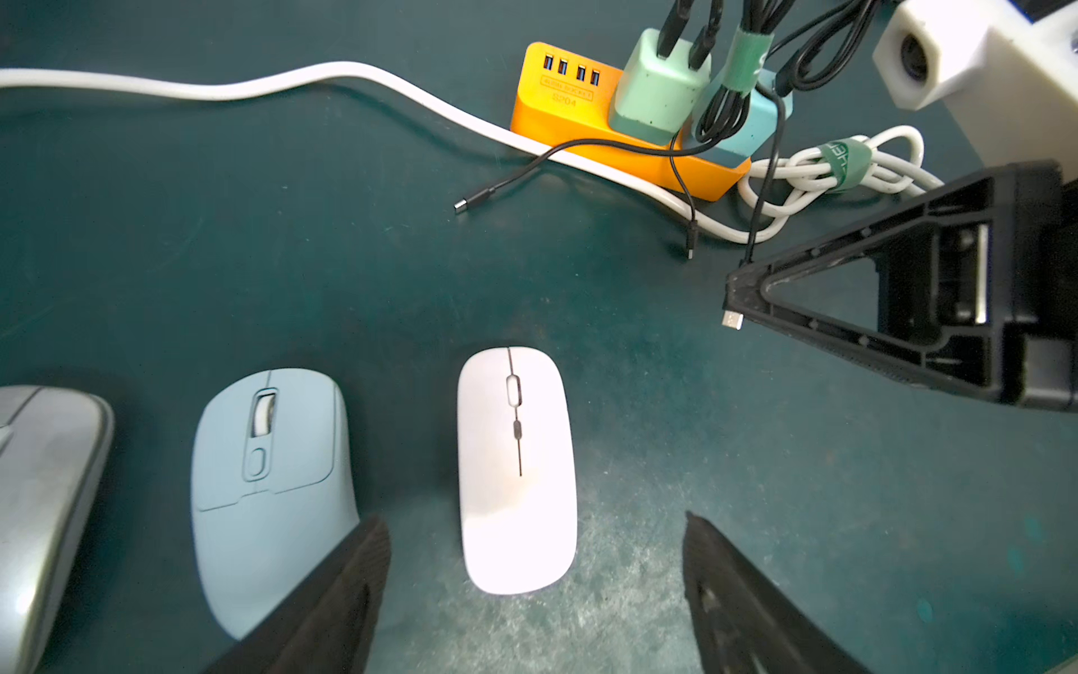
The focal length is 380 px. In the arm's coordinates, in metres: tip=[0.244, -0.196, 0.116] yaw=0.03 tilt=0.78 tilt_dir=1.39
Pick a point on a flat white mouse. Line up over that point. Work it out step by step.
Flat white mouse: pixel (516, 467)
Going straight down, the gripper lands at: (496, 498)
Offset right in the image ≈ 0.009 m
Offset up in the image ≈ 0.013 m
Image right, in the arm's axes = (cos(yaw), sin(yaw)) = (cos(0.03), sin(0.03)) = (1.000, 0.030)
Image up, in the arm's axes = (-sin(yaw), cos(yaw)) = (-0.030, 1.000)
Move = offset right × image right + offset up × image up = 0.009 × (1.000, 0.030) + 0.013 × (-0.030, 1.000) = (0.009, 0.013) m
Goal = tip + move = (0.244, -0.196) + (0.009, 0.013) = (0.253, -0.183) m
Length of the move = √(0.009² + 0.013²) = 0.016 m
Lined up already (within 0.02 m)? 0.016 < 0.02, so yes
